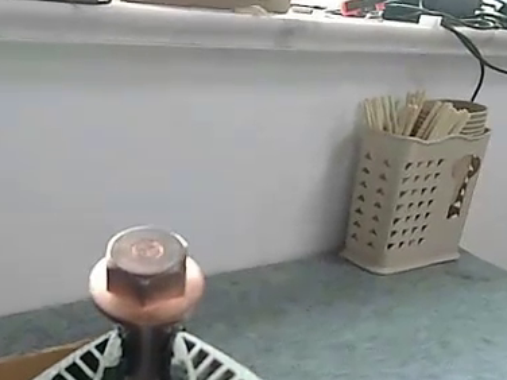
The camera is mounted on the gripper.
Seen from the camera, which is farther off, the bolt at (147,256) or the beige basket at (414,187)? The beige basket lies farther out.
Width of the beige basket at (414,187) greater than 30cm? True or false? false
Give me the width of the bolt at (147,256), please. Just about 0.015m.
